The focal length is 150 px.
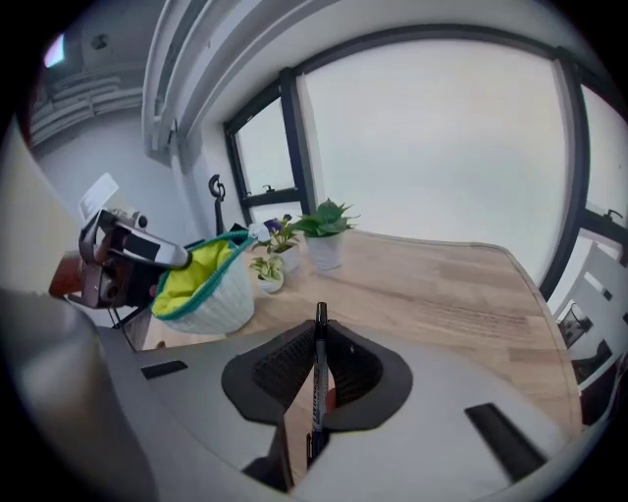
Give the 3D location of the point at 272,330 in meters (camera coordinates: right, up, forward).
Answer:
(-0.088, -0.145, 0.238)

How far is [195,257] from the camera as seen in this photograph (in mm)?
143

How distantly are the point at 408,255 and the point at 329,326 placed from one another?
1.238ft

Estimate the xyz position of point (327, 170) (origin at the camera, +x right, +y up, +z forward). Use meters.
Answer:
(0.039, 0.540, 0.922)

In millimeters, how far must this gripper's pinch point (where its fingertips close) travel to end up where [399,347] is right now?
166

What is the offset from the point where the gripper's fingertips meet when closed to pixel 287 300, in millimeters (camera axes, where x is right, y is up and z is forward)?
(-65, -56, 199)

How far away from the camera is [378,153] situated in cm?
70.6

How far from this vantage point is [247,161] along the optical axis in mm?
1260

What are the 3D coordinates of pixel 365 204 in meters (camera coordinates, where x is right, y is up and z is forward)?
(0.278, 0.290, 0.890)

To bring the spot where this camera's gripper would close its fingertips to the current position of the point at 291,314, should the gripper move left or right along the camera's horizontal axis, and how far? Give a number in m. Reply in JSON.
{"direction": "left", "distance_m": 0.050}

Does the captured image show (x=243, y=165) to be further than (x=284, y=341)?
Yes

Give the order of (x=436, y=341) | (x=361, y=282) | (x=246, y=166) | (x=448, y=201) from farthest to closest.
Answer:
(x=246, y=166), (x=448, y=201), (x=361, y=282), (x=436, y=341)

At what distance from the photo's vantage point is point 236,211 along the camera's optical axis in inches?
57.87

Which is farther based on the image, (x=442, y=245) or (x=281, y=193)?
(x=281, y=193)

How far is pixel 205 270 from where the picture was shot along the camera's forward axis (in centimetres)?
14.8

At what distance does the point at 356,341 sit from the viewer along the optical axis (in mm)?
73

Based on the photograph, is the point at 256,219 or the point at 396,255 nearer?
the point at 396,255

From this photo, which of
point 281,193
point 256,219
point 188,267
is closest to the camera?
point 188,267

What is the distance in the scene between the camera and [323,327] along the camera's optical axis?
4.03 inches

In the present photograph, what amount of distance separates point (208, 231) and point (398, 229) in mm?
2288

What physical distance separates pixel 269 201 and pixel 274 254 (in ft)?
3.556

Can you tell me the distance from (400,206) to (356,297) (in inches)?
28.15

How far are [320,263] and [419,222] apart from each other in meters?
0.704

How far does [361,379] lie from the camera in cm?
6.3

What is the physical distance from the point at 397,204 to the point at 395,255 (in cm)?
52.6

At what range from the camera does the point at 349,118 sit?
679 mm

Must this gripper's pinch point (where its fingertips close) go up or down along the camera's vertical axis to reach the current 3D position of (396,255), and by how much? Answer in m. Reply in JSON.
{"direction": "up", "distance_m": 0.038}
